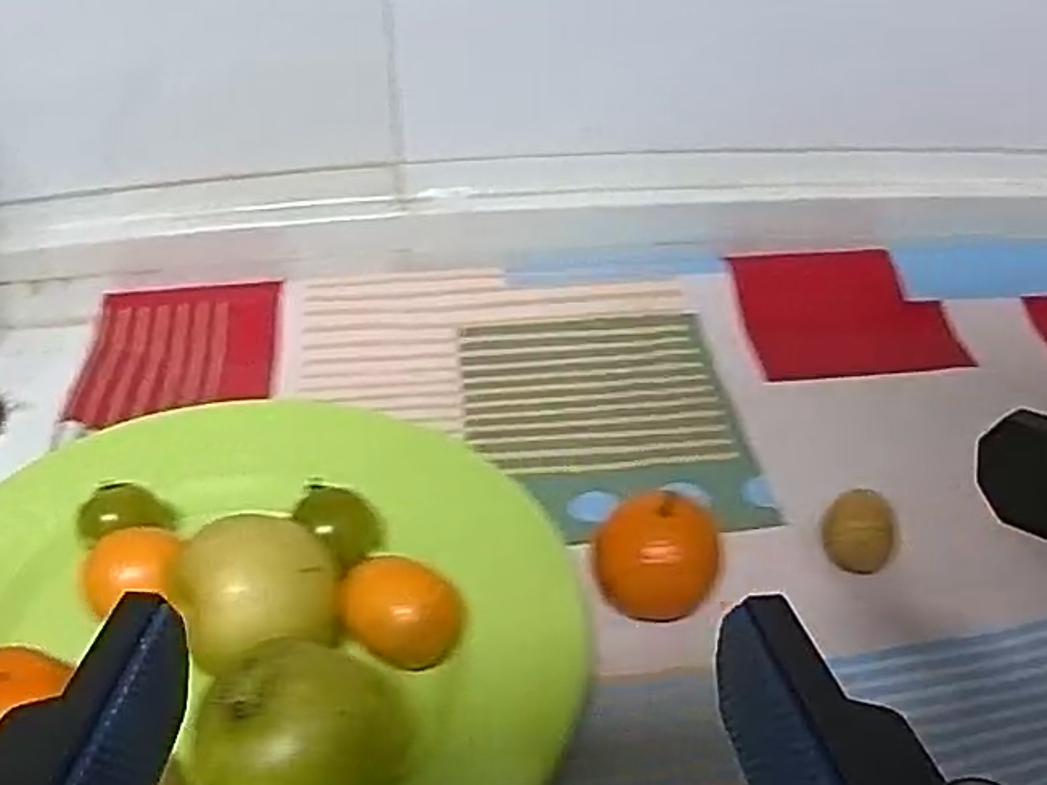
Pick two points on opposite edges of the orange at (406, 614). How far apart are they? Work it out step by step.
Actual span ≈ 3.7 cm
Endpoints: (346, 574), (454, 646)
Span in the image = √((454 − 346)² + (646 − 574)²) = 130 px
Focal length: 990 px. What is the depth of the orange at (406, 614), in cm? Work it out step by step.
Distance = focal length × actual span ÷ span in the image = 990 × 3.7 ÷ 130 = 28.2 cm
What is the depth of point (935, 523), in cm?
32.1
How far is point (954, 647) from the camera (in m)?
0.273
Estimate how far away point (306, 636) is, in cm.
25.7
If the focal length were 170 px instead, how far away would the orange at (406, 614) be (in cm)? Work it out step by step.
Distance = focal length × actual span ÷ span in the image = 170 × 3.7 ÷ 130 = 4.8 cm
